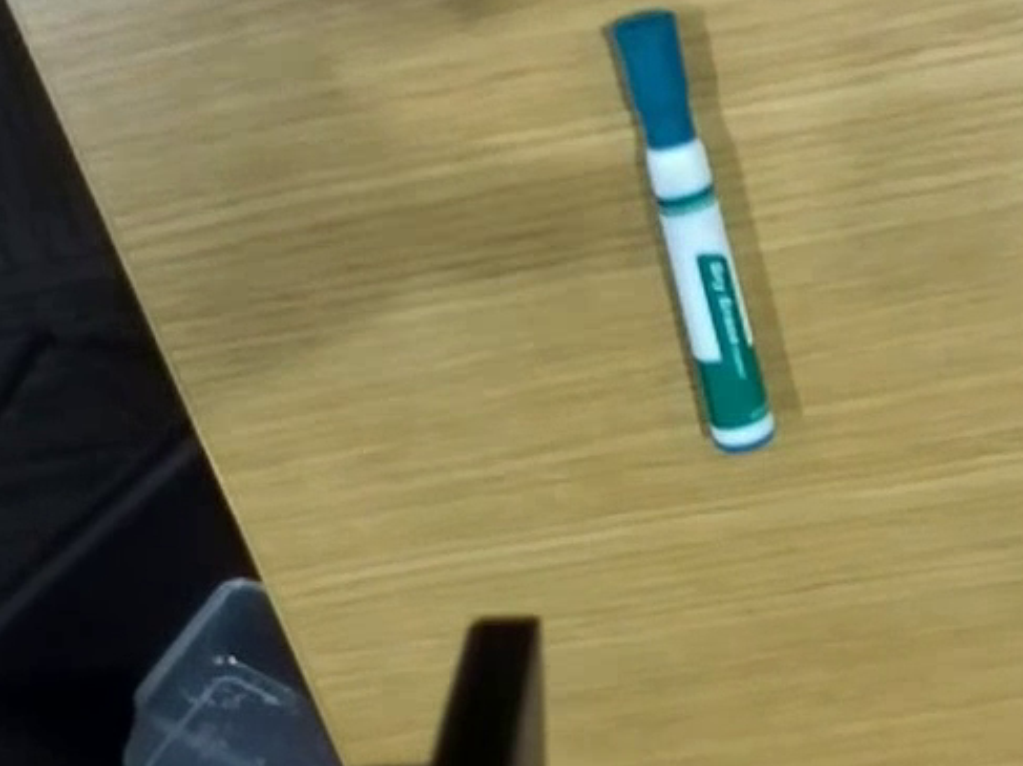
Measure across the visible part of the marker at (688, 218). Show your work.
True size ~ 13.8 cm
Endpoints: (640, 14), (744, 453)
Size in the image = sqrt((744 - 640)**2 + (453 - 14)**2) = 451 px
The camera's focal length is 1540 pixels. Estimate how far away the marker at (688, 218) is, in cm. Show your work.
Distance from the camera = focal length * true size / size in the image = 1540 * 13.8 / 451 = 47.1 cm
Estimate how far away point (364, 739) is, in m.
0.571
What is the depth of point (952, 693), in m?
0.551
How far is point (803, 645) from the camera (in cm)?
54.3
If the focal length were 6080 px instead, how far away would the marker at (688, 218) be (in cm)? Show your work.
Distance from the camera = focal length * true size / size in the image = 6080 * 13.8 / 451 = 186.0 cm
